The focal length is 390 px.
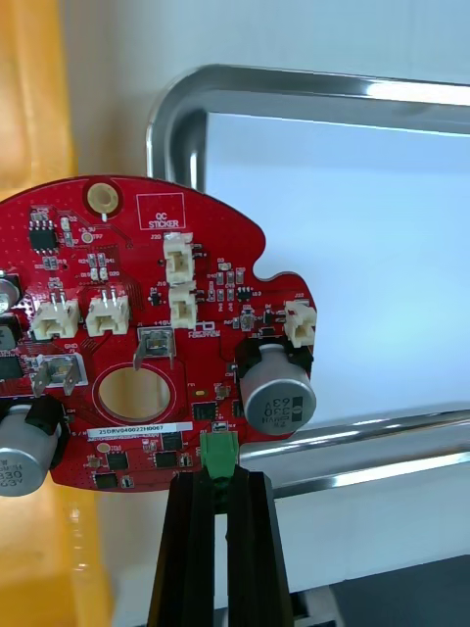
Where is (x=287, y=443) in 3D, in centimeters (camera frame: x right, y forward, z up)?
(4.5, 27.7, -10.0)

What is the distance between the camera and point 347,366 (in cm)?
27.8

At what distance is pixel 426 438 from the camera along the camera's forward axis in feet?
0.975

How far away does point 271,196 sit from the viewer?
23.5 centimetres

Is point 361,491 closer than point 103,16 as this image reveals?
No

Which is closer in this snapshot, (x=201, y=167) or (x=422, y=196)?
(x=201, y=167)

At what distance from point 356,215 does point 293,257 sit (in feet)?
0.166

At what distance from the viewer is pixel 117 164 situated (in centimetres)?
21.5

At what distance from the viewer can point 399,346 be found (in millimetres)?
284

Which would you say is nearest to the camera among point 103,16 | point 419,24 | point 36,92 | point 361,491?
point 36,92

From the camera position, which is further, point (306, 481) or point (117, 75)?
point (306, 481)

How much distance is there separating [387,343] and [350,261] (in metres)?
0.071

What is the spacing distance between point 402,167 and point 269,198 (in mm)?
94

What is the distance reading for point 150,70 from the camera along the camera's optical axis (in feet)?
0.681

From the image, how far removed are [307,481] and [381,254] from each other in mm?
162

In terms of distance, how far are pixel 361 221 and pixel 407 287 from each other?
6.2 cm

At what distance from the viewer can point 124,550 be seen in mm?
276

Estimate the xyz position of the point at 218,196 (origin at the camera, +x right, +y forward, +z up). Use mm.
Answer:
(-4, 228, 64)

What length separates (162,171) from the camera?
0.637 ft

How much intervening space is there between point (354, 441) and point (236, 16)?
28.7 centimetres

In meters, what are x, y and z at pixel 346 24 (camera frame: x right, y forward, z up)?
(0.071, 0.224, 0.165)

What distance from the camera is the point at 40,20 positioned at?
0.136m

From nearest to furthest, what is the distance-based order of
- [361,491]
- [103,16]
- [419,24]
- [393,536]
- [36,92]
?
1. [36,92]
2. [103,16]
3. [419,24]
4. [361,491]
5. [393,536]
